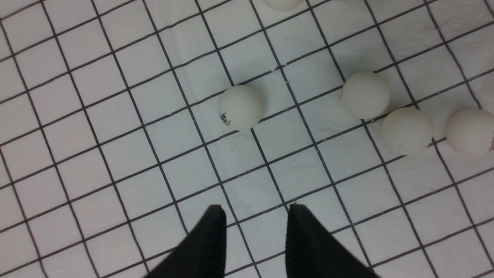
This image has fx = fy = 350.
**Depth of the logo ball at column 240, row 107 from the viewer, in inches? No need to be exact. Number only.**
11

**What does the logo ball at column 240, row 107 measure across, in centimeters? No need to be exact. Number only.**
4

